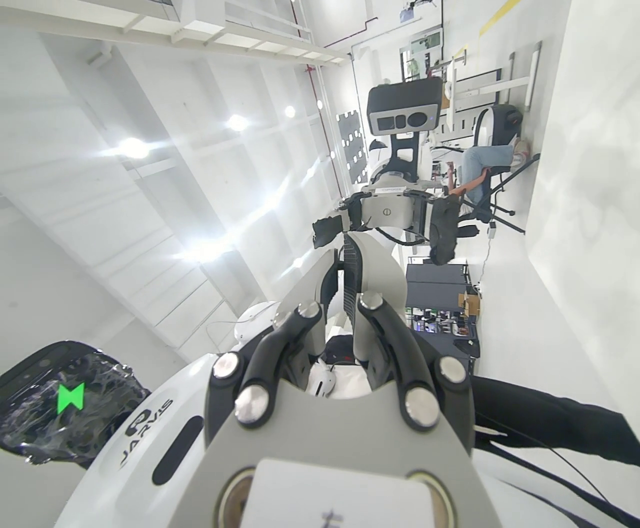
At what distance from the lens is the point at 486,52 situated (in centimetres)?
299.1

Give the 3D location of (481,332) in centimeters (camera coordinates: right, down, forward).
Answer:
(242.1, 145.2, 379.1)

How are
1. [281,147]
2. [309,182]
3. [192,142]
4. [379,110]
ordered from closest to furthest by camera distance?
1. [379,110]
2. [192,142]
3. [281,147]
4. [309,182]

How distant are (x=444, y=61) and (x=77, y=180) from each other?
6066 mm

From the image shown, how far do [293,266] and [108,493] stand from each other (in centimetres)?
451.2

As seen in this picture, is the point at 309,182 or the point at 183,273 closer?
the point at 183,273

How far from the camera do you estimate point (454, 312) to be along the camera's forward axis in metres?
4.33

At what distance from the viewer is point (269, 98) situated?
409.4cm

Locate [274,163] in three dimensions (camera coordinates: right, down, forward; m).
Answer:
(-1.228, -1.583, 4.194)

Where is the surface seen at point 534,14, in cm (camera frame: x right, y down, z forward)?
(159.4, -190.0, 180.7)

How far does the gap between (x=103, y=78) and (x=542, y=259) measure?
382.3 centimetres

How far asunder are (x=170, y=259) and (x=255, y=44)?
12.039 feet

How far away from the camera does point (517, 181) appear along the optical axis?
2.18 meters

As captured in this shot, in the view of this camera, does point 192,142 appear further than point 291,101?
No

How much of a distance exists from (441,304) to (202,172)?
4693 millimetres

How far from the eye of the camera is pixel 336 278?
11.2 centimetres

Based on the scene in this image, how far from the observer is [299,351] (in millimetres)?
79

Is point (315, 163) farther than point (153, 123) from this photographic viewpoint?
Yes

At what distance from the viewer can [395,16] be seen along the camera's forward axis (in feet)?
14.93

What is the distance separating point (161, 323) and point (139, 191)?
5.377 ft

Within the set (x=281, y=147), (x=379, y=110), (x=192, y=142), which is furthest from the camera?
(x=281, y=147)

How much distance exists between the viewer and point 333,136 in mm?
5606

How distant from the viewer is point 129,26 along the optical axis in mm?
2093
